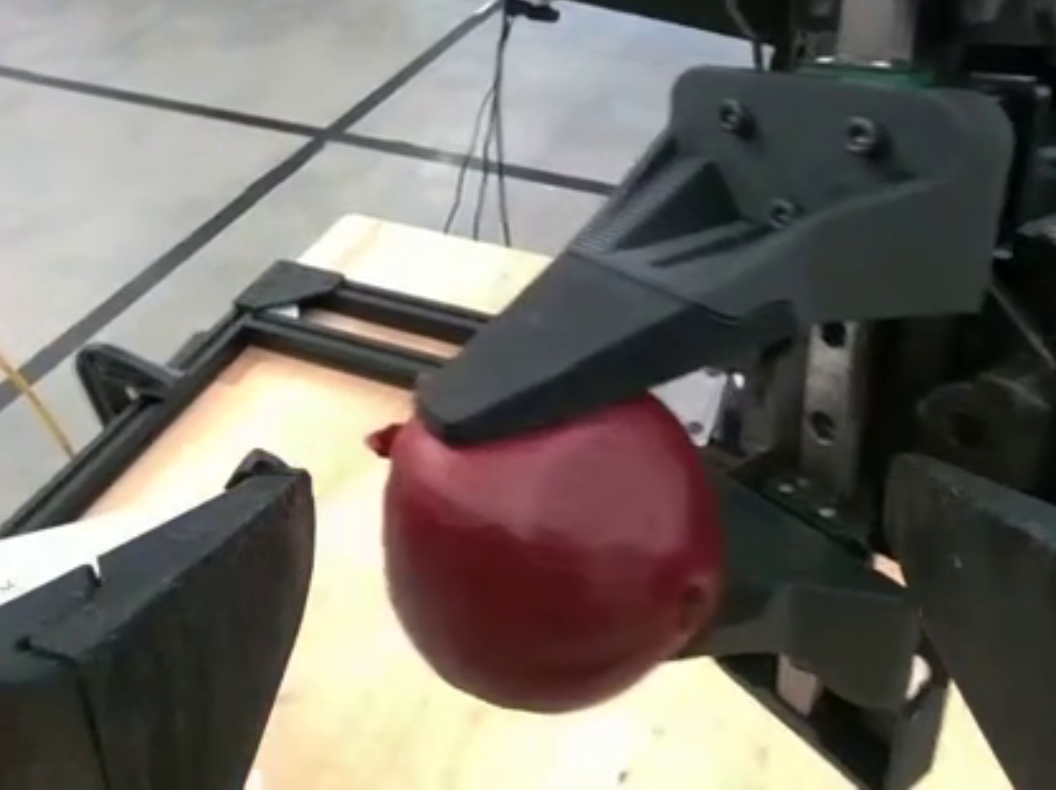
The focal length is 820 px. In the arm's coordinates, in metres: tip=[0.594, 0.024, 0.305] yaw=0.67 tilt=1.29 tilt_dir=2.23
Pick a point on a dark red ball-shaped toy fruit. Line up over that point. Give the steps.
Dark red ball-shaped toy fruit: pixel (553, 540)
Spot straight below the gripper: (598, 484)
Error right in the image ≈ -0.007 m
Error up in the image ≈ -0.011 m
Image right, in the arm's axes = (cos(yaw), sin(yaw)) = (cos(0.67), sin(0.67)) = (0.784, 0.621)
Image up, in the arm's axes = (-sin(yaw), cos(yaw)) = (-0.621, 0.784)
Move = error right × image right + error up × image up = -0.007 × (0.784, 0.621) + (-0.011) × (-0.621, 0.784) = (0.001, -0.013) m
Target = tip + move = (0.594, 0.024) + (0.001, -0.013) = (0.595, 0.011) m
Distance to move = √(0.001² + (-0.013)²) = 0.013 m
Lined up before the move (within 0.02 m)? 0.013 < 0.02, so yes
